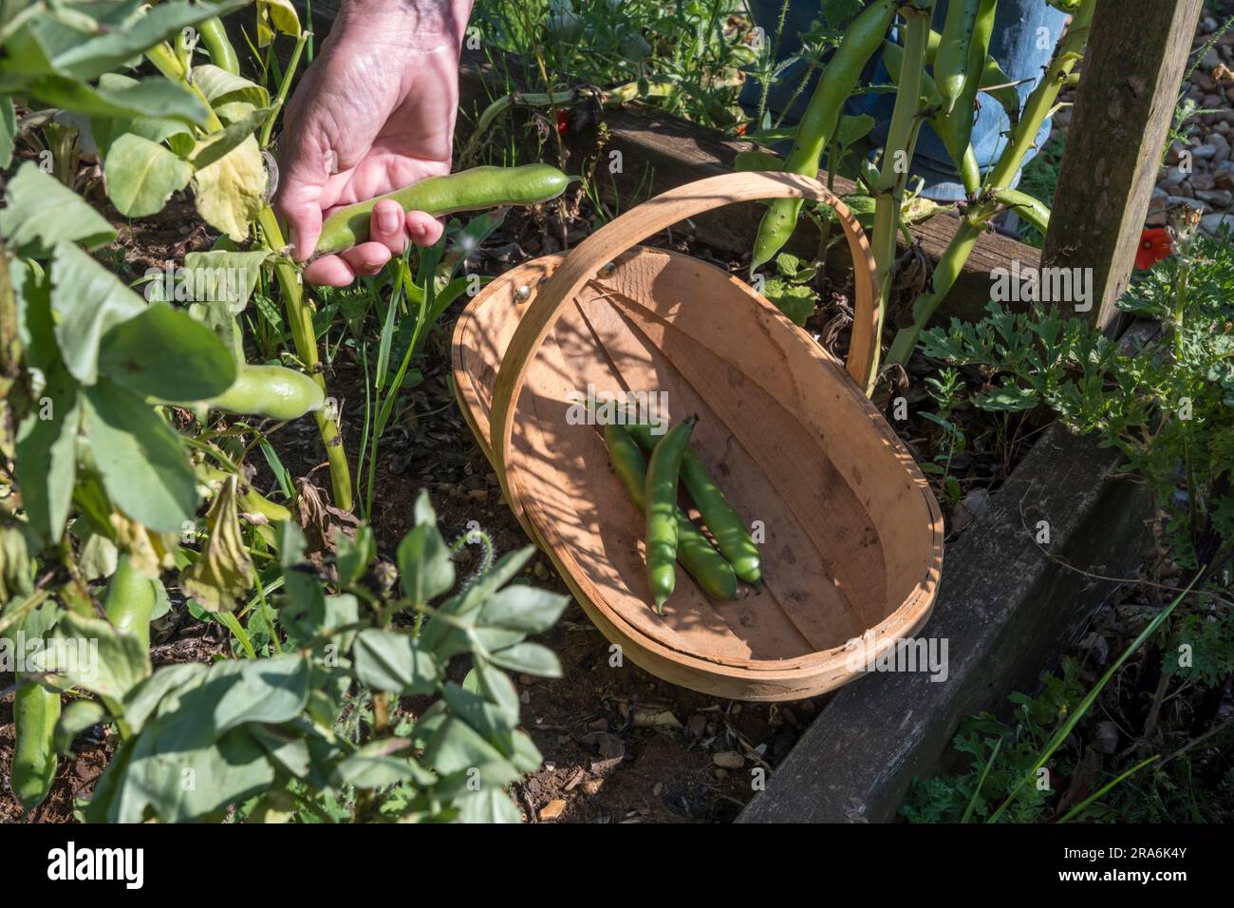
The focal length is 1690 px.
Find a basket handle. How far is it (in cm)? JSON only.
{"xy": [648, 227], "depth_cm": 101.5}
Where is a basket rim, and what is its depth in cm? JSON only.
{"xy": [596, 600], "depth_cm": 104.6}
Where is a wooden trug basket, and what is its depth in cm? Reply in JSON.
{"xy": [741, 440], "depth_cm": 127.9}
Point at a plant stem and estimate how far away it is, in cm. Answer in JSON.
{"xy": [308, 356], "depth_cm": 102.8}
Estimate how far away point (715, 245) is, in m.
1.420
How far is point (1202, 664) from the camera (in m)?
1.028
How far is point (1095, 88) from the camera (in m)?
1.103
